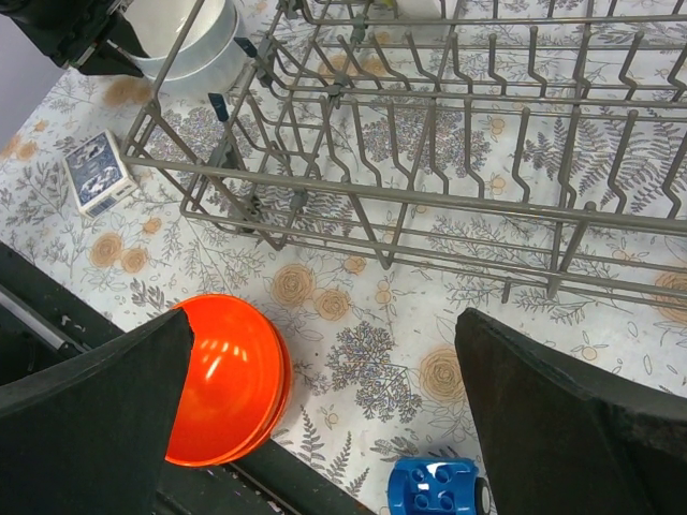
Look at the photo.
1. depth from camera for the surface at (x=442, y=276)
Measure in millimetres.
372 mm
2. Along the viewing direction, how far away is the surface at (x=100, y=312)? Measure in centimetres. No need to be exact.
44 cm
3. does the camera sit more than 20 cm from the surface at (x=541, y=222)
yep
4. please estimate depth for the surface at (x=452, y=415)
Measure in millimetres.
331 mm
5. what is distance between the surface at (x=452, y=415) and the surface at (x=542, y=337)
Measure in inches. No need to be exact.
3 in
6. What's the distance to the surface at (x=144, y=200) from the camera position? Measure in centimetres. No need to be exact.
48 cm
